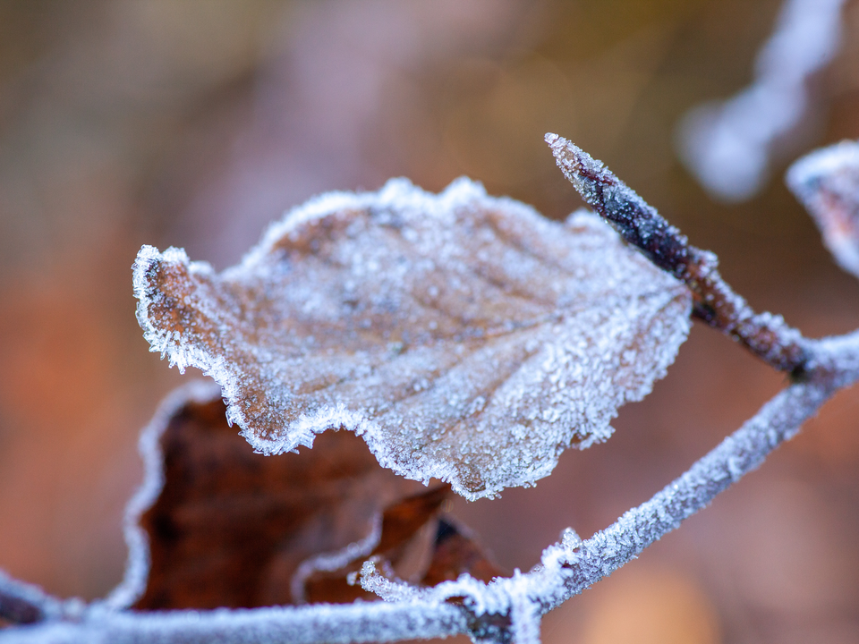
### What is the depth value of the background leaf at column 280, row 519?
9.8 cm.

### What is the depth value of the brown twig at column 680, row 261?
6.3 cm.

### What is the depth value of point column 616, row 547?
6.0 cm.

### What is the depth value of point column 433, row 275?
7.3 cm.

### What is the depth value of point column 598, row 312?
7.0 cm.

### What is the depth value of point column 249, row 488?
9.6 cm.

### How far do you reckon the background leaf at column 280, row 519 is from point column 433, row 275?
4.2 cm.

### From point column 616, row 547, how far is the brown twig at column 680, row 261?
2.3 cm.

